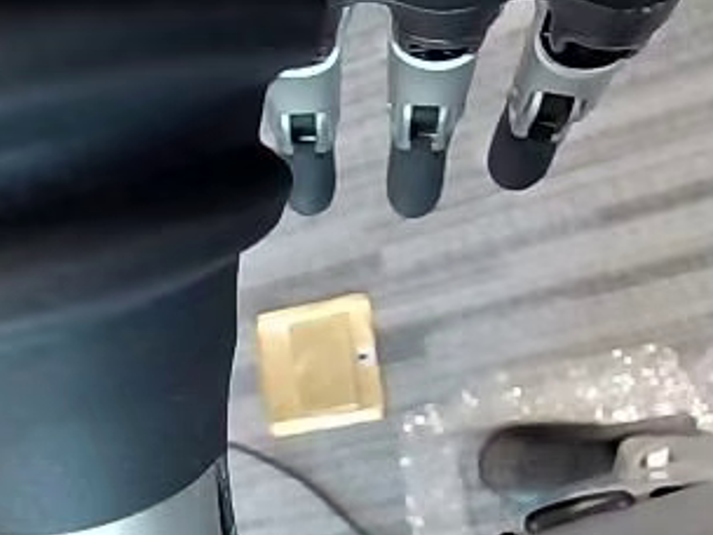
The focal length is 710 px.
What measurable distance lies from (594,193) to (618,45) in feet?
1.776

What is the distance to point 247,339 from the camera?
68.3 cm

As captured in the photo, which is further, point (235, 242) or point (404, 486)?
point (404, 486)

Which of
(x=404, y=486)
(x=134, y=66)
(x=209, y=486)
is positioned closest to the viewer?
(x=134, y=66)

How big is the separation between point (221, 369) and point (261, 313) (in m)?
0.621

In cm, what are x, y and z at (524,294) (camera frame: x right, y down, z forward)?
(14.4, 2.6, 63.4)

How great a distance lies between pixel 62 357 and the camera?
0.057 metres

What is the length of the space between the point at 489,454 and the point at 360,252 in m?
0.220

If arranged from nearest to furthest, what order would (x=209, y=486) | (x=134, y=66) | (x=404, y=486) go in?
(x=134, y=66)
(x=209, y=486)
(x=404, y=486)

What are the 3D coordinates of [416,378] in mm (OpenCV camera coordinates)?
(53, 101, 636)

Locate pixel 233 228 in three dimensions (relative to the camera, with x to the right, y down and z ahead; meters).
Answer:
(-0.011, -0.003, 0.063)

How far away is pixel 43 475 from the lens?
0.062m

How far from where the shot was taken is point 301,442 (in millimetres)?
643

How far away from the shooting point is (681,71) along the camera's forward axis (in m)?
0.644

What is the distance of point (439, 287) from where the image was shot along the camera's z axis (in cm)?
65.1

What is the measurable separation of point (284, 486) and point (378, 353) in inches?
6.01

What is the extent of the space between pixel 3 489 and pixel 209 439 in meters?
0.022

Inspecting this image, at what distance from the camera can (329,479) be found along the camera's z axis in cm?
62.7

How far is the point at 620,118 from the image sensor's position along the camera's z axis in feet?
2.119

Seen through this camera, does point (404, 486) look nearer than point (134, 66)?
No

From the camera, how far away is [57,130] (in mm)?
50
